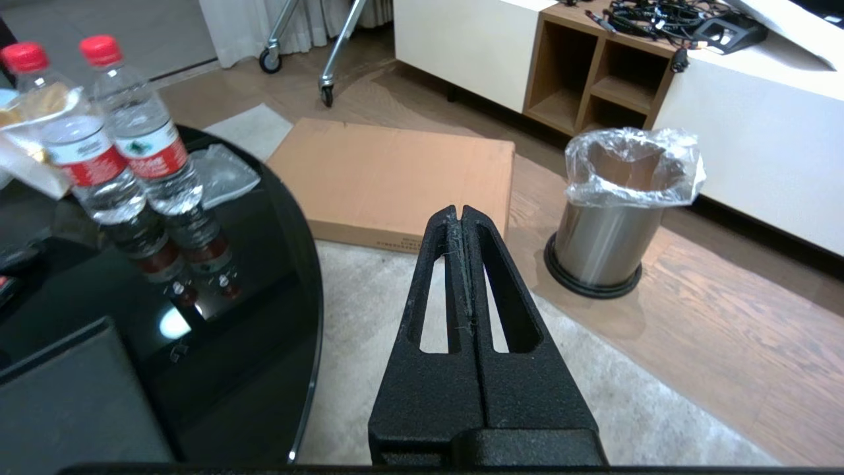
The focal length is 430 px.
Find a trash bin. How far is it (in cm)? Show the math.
Pixel: (637, 173)
Edge pixels: (607, 298), (642, 130)
Span in the image = √((642 − 607)² + (298 − 130)²) = 172 px
Actual span ≈ 37.6 cm
Depth = focal length × actual span / span in the image = 430 × 37.6 / 172 = 94.0 cm
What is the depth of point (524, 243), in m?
1.131
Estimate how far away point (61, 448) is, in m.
0.346
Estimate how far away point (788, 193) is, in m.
0.925
